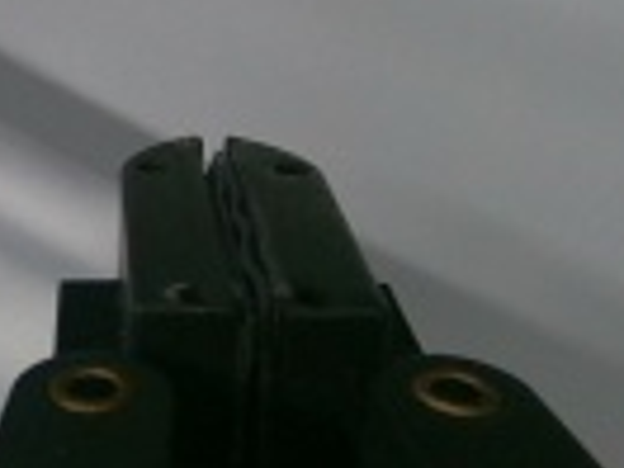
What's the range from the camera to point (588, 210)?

From the viewpoint of this photo, point (588, 210) is 0.182 meters away.

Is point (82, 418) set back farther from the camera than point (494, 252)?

nope

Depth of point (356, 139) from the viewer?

Point (356, 139) sits 0.196 meters from the camera.

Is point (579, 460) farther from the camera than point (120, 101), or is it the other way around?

Out of point (579, 460) and point (120, 101), the one further from the camera is point (120, 101).

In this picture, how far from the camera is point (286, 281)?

Relative to the camera, point (286, 281) sits at a depth of 0.084 meters.

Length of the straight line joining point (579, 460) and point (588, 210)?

The direct distance between point (579, 460) and point (588, 210) works out to 0.116 meters.

